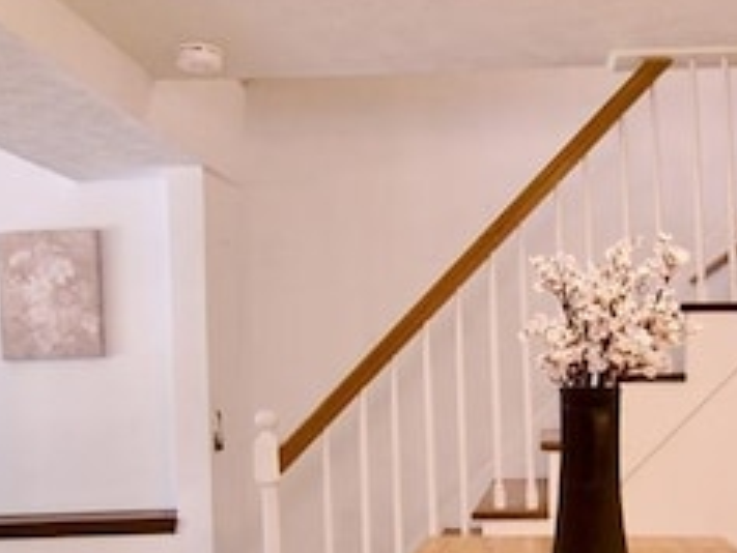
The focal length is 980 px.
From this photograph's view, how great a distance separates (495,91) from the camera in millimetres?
4270

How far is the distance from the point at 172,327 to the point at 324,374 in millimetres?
685

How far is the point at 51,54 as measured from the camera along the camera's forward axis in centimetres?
277

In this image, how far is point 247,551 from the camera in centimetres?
408

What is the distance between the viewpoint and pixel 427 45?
10.3 feet

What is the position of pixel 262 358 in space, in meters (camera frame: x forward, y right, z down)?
(4.30, -0.44, 0.37)

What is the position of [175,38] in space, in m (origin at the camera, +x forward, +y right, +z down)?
(3.14, -0.56, -0.69)

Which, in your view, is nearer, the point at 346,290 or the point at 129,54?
the point at 129,54

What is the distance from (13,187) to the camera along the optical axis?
4.29 metres

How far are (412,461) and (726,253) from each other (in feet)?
4.98

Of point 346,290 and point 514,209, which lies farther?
point 346,290

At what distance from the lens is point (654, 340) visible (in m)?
1.47

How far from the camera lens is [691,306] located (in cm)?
298

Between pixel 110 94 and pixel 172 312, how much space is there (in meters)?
1.00

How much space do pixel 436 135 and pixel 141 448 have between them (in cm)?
180

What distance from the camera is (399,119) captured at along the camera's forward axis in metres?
4.32

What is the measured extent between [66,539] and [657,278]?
9.87 feet

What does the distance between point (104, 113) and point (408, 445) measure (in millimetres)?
1731

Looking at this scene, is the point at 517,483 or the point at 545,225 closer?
the point at 517,483

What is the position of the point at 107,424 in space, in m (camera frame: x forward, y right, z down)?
(4.14, -1.06, 0.63)

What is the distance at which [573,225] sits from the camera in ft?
12.7
